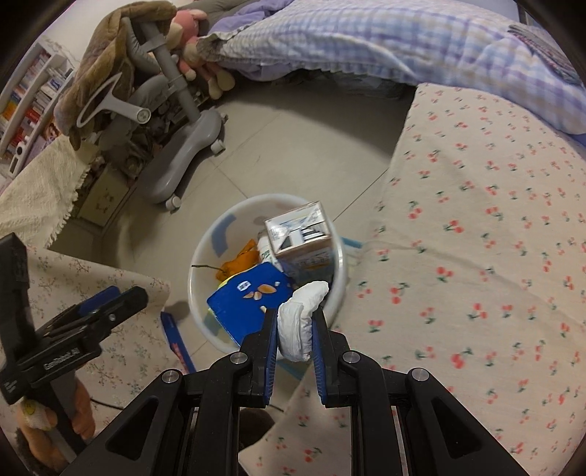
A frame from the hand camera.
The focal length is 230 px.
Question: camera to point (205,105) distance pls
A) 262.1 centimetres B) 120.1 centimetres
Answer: B

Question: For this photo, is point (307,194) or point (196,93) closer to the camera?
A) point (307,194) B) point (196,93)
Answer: A

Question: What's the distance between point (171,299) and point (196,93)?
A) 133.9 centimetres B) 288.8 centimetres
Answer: A

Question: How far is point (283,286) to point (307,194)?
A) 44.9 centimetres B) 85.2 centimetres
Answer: A

